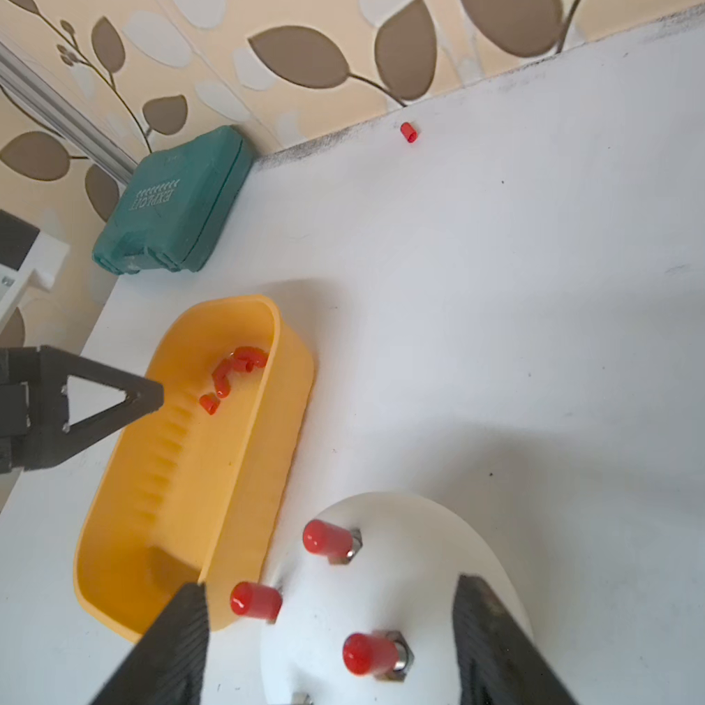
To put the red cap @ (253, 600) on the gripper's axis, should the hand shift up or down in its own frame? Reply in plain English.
For pointing at the red cap @ (253, 600), the required vertical shift in the tool frame is down.
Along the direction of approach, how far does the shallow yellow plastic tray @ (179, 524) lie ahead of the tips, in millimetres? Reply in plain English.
Ignoring sideways offset, the shallow yellow plastic tray @ (179, 524) is ahead of the fingertips along the approach axis by 246 millimetres.
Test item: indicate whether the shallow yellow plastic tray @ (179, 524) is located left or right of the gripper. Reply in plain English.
From the hand's current position, the shallow yellow plastic tray @ (179, 524) is to the left.
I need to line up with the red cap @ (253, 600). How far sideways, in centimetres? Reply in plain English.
I need to move sideways to line up with the red cap @ (253, 600), and the move is 2.9 centimetres left.
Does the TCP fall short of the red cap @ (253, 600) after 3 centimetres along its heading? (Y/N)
Y
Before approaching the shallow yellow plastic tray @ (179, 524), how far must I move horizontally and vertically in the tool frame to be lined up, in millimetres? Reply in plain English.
Aligning the claw with the shallow yellow plastic tray @ (179, 524) in the end effector's frame takes 132 millimetres left and 237 millimetres down.
